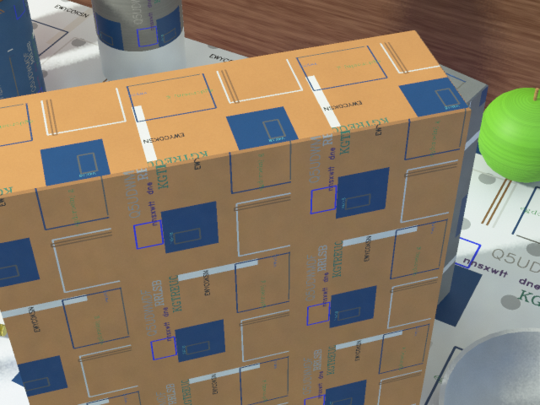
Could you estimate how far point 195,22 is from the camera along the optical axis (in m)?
1.179

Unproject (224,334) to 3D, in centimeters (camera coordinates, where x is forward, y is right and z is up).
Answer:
(39.8, -1.9, -5.5)

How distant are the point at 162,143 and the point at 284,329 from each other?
0.112 m

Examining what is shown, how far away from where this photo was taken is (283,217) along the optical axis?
1.182ft

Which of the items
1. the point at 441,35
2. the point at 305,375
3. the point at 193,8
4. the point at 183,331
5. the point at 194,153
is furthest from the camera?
the point at 193,8

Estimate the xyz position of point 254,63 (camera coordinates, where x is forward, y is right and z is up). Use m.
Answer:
(0.370, -0.006, 0.054)

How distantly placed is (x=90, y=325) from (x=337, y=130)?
0.123 meters

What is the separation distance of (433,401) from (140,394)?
24.8cm

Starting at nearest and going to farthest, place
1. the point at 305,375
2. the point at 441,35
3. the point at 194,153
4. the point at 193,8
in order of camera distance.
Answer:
the point at 194,153 < the point at 305,375 < the point at 441,35 < the point at 193,8

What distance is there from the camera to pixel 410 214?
379 millimetres

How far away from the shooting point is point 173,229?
348mm

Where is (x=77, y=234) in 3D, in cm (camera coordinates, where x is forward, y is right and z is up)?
(33.7, -6.8, -1.1)

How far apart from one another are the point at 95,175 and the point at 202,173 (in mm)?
37

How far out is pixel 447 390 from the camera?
568 mm

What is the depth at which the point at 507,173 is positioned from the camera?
71.8cm

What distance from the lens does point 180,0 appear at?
80.7 centimetres

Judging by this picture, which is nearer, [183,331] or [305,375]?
[183,331]

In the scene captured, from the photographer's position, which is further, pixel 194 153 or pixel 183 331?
pixel 183 331

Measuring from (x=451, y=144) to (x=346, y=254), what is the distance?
6.2 cm

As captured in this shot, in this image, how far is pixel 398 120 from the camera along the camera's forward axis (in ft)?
1.129

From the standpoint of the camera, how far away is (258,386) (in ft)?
1.408

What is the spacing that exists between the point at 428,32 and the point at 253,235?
0.708 m

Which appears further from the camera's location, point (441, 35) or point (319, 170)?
point (441, 35)
